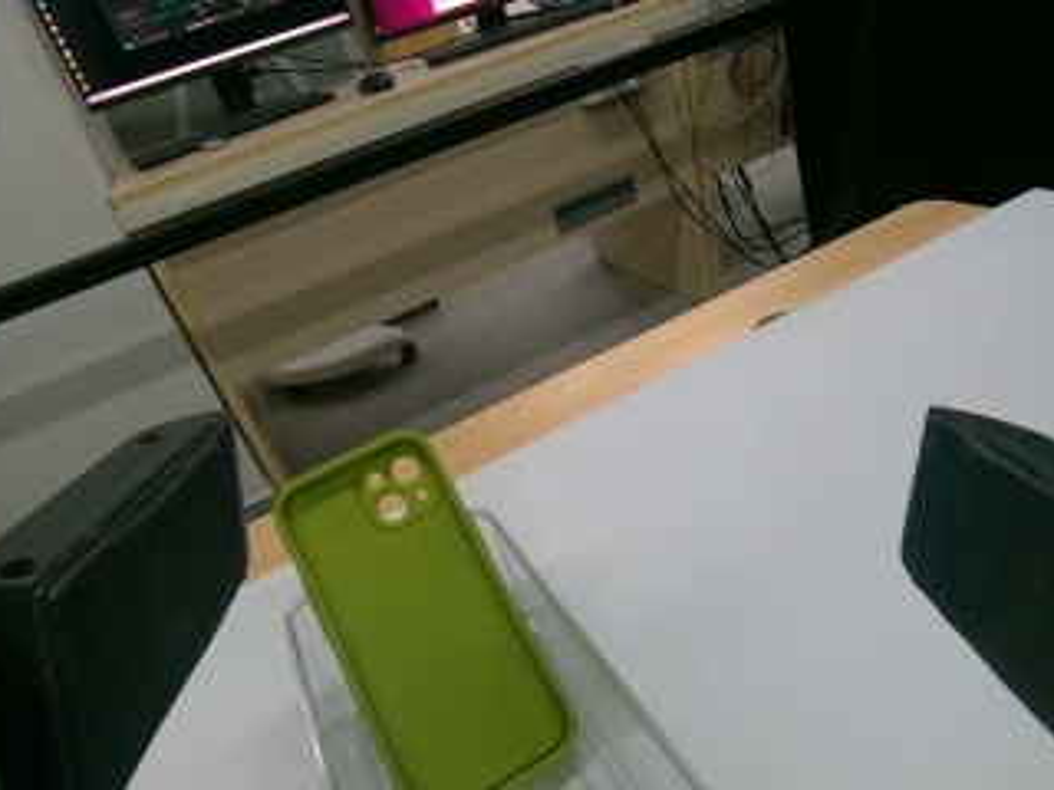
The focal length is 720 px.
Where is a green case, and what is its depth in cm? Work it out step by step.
Location: (449, 669)
Edge pixels: (339, 663), (507, 586)
Size in the image = √((507 − 339)² + (663 − 586)²) = 185 px
Physical size ≈ 7.5 cm
Depth = focal length × physical size ÷ size in the image = 720 × 7.5 ÷ 185 = 29.2 cm
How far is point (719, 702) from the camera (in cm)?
29.6
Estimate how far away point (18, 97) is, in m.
1.098
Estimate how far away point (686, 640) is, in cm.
32.5
